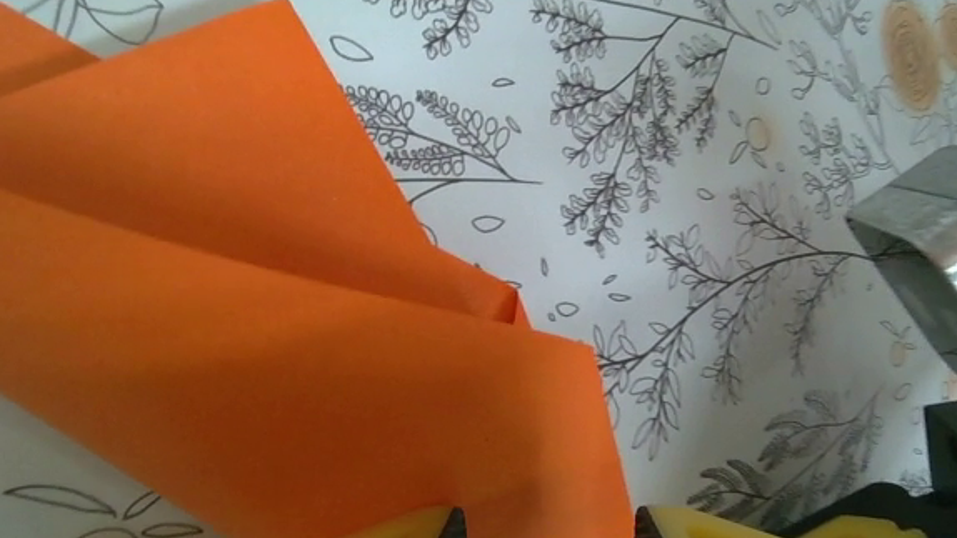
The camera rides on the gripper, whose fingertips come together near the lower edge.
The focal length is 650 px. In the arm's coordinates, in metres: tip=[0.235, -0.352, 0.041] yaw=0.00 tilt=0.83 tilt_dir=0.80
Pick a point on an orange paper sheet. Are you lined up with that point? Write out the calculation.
Orange paper sheet: at (275, 357)
Where the gripper would land if lowered vertically: (499, 516)
Gap right in the image ≈ -0.034 m
Gap up in the image ≈ 0.026 m
Image right, in the arm's axes = (cos(yaw), sin(yaw)) = (cos(0.00), sin(0.00)) = (1.000, 0.000)
Image up, in the arm's axes = (-sin(yaw), cos(yaw)) = (0.000, 1.000)
Move = gap right × image right + gap up × image up = -0.034 × (1.000, 0.000) + 0.026 × (0.000, 1.000) = (-0.034, 0.026) m
Goal = tip + move = (0.235, -0.352) + (-0.034, 0.026) = (0.201, -0.326) m
Length of the move = √((-0.034)² + 0.026²) = 0.043 m
Lined up (within 0.02 m)? 0.043 ≥ 0.02, so no
